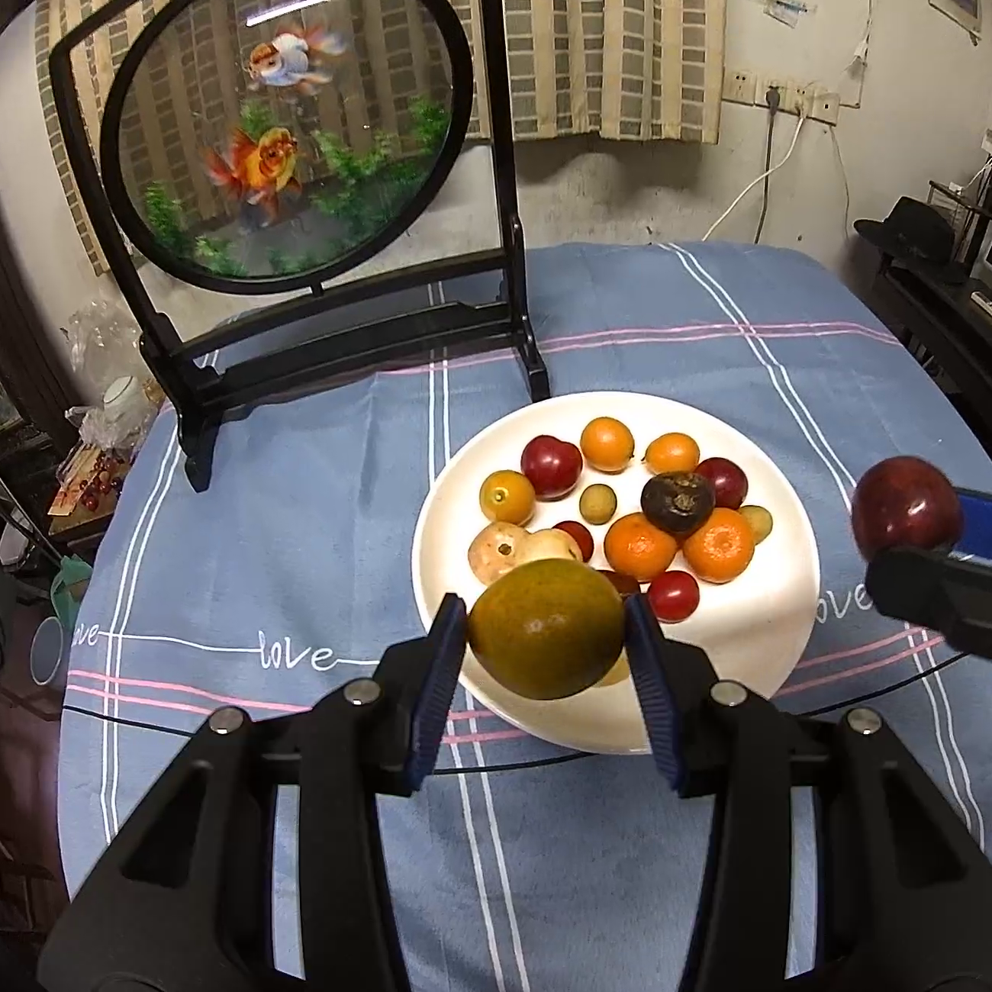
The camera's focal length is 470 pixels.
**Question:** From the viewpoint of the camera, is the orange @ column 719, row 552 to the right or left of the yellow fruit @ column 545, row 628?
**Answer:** right

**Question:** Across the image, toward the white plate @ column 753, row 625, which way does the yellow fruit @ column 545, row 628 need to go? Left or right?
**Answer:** right

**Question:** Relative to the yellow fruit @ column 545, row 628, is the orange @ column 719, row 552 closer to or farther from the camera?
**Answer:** farther

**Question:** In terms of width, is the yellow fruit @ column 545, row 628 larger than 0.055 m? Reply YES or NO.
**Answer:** NO

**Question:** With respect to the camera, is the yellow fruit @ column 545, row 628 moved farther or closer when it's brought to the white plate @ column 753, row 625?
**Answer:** farther

